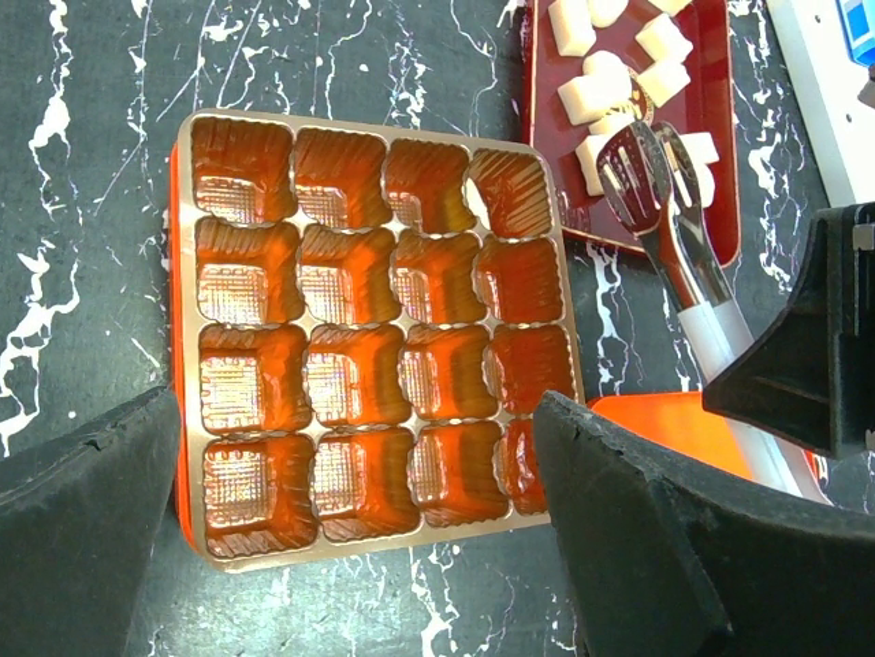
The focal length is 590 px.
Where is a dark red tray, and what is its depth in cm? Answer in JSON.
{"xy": [699, 110], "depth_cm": 42.7}
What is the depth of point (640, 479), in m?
0.093
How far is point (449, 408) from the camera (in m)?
0.296
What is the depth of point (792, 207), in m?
0.450
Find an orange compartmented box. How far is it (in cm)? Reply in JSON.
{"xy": [372, 294], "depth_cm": 28.6}
